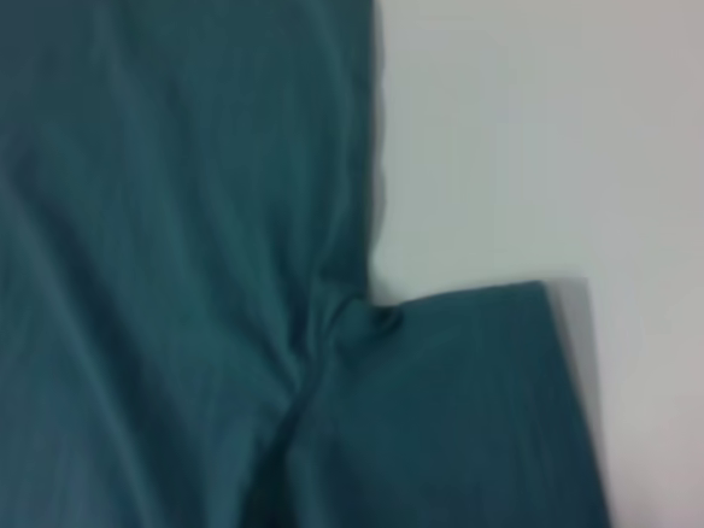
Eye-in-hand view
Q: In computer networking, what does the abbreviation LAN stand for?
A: Local area network
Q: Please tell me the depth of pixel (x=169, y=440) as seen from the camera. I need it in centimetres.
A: ~30.0 centimeters.
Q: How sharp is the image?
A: It is quite blurry, with soft edges and little fine detail.
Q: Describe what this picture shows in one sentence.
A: A dark teal piece of cloth, which looks like a garment with a short sleeve, lies with soft folds on a plain pale surface.
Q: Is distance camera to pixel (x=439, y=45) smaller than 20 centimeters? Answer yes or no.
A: No.
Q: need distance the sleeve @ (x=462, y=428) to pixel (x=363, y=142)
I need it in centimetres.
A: ~12.9 centimeters.
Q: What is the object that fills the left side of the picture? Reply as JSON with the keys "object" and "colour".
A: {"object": "cloth garment", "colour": "dark teal"}
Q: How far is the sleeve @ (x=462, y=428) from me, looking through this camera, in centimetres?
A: ~23.7 centimeters.
